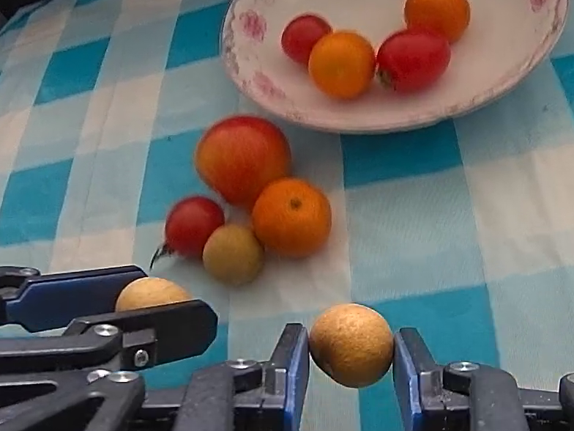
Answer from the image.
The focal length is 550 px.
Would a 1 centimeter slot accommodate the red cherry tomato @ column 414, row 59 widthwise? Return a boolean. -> False
